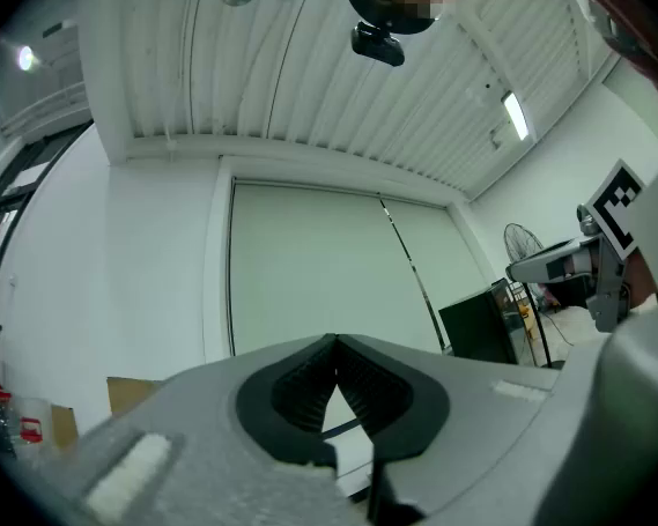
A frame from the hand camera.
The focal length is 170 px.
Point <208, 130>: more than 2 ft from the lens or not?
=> yep
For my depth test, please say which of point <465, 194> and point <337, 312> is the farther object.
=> point <465, 194>
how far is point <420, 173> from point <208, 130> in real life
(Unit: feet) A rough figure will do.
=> approximately 9 ft
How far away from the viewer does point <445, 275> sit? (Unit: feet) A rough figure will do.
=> approximately 6 ft
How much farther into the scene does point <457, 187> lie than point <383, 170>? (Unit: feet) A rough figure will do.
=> approximately 3 ft
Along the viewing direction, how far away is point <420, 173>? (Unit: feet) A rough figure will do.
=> approximately 8 ft
